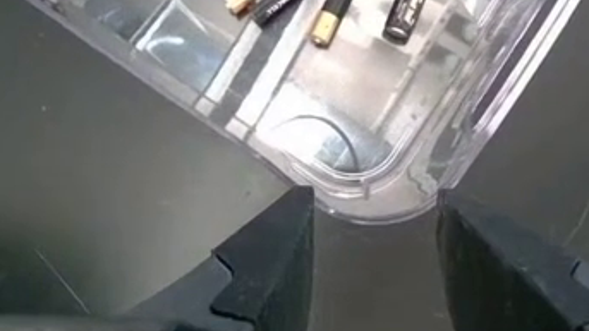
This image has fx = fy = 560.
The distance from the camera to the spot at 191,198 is 278 mm.
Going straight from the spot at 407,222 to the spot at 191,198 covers 106 mm.
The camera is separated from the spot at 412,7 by 263 mm.
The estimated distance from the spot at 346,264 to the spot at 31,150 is 166 mm.
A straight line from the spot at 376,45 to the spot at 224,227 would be 117 mm long.
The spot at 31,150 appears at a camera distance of 285 mm.
